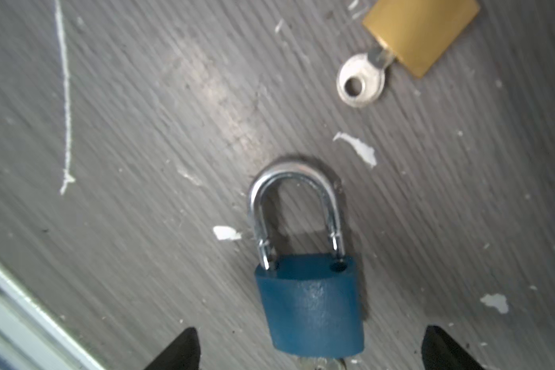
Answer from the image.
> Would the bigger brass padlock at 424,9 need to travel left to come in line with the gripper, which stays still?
yep
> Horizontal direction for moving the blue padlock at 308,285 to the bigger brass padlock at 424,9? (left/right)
right
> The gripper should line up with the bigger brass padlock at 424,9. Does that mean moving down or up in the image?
up
